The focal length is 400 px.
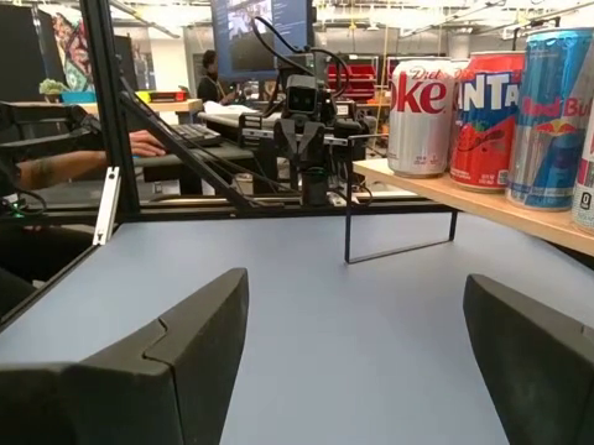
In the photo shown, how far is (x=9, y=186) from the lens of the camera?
78.8 cm

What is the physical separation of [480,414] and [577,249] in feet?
0.480

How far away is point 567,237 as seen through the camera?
0.270 meters

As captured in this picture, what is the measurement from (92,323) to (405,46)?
396.0cm

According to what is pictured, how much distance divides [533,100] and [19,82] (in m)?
3.611

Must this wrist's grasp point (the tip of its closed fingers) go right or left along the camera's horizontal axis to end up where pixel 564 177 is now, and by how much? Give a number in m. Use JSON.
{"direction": "right", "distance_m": 0.193}

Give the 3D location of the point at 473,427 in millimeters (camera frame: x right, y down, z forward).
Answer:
(133, 154, 290)

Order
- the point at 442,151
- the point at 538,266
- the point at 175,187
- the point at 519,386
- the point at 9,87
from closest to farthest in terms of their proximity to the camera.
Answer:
the point at 519,386 < the point at 442,151 < the point at 538,266 < the point at 175,187 < the point at 9,87

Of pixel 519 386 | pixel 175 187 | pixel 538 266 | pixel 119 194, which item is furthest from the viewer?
pixel 175 187

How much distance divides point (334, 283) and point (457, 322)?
15.8cm

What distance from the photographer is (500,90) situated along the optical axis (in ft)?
1.077

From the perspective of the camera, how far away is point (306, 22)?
1.096 meters

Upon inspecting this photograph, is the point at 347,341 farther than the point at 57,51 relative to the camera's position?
No

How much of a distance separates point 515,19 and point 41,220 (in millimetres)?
4117

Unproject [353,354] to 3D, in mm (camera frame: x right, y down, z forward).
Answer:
(54, 126, 379)

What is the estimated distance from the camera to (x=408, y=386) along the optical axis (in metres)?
0.335

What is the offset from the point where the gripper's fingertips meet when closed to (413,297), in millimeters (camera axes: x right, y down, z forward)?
(126, 72, 373)

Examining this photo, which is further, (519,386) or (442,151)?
(442,151)

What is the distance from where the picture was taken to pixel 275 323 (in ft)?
1.423

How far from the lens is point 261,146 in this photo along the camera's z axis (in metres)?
0.642

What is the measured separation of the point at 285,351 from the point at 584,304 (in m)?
0.364

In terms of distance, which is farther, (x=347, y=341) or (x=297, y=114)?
(x=297, y=114)

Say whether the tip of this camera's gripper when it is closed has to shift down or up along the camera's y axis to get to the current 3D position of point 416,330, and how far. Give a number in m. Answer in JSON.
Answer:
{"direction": "down", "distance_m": 0.095}

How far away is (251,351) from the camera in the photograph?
38.5 cm

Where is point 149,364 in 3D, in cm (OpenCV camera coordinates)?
(-2.1, 2.1, 5.9)

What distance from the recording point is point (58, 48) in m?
3.205

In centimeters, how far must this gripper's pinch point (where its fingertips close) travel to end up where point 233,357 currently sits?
3.8
